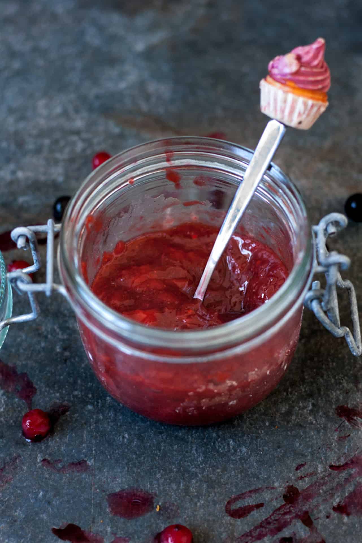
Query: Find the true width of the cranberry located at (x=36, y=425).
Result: roughly 0.01 m
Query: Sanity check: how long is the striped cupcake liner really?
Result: roughly 0.02 m
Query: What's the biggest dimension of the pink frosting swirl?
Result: roughly 0.02 m
